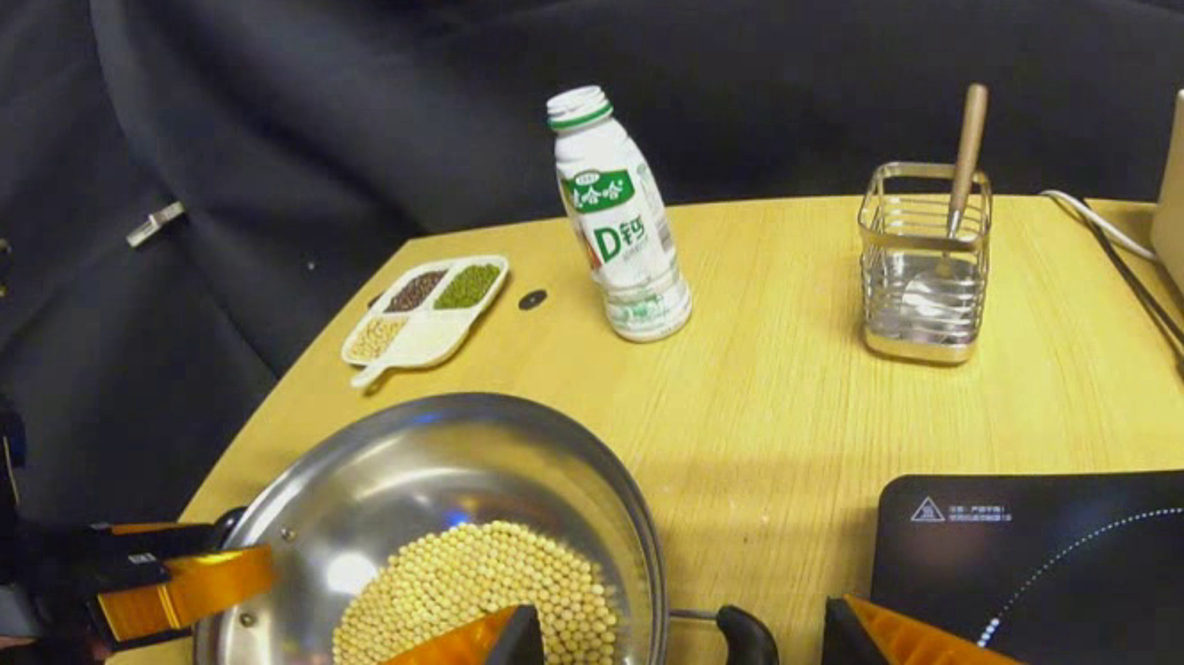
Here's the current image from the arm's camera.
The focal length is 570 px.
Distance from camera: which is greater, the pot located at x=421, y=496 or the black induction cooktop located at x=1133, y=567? the pot
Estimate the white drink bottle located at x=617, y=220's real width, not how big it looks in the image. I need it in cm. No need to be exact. 6 centimetres
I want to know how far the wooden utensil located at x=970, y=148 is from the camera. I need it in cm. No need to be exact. 32 centimetres
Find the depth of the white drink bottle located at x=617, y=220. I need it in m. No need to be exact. 0.36 metres
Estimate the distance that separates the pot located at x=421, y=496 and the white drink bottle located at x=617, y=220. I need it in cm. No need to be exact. 23 centimetres
